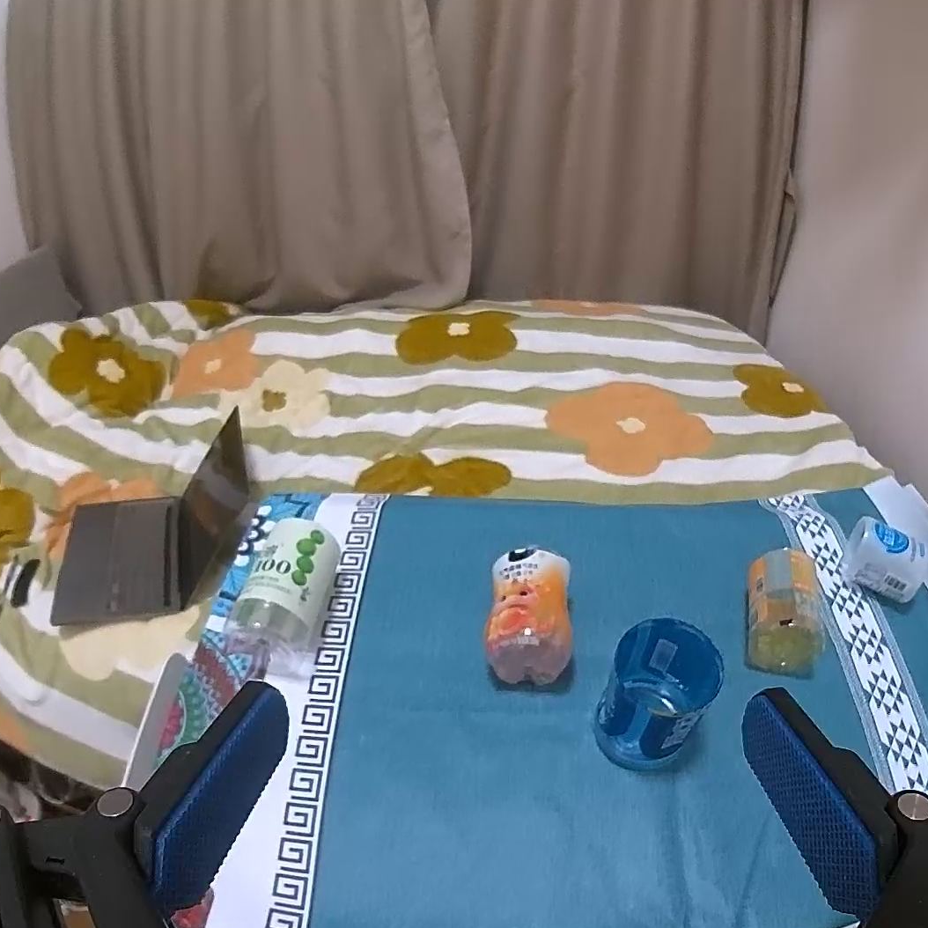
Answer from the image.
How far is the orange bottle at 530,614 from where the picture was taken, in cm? 34.5 cm
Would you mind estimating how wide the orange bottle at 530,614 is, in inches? 2.1 in
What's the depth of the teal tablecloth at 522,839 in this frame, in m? 0.291 m
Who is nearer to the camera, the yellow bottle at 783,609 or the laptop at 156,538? the yellow bottle
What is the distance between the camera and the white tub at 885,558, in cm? 40.0 cm
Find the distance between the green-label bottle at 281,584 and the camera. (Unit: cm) 35.3 cm
